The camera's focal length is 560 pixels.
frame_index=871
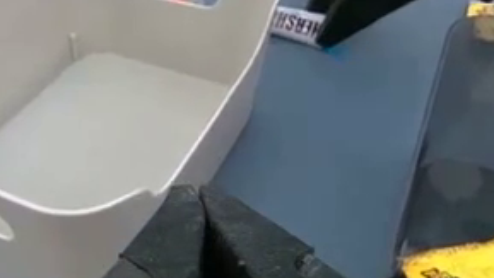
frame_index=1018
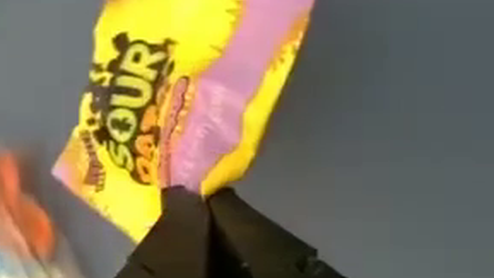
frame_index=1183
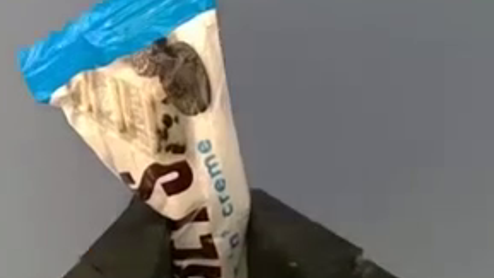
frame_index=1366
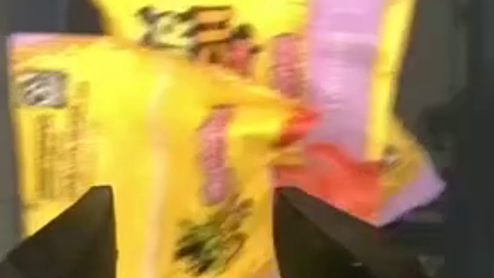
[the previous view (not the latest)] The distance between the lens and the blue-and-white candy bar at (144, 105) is 8 centimeters.
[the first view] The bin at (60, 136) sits 30 centimeters from the camera.
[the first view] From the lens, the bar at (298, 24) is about 40 centimeters away.
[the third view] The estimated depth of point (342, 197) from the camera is 14 centimeters.
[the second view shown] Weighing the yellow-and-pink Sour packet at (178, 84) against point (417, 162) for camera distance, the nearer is the yellow-and-pink Sour packet at (178, 84).
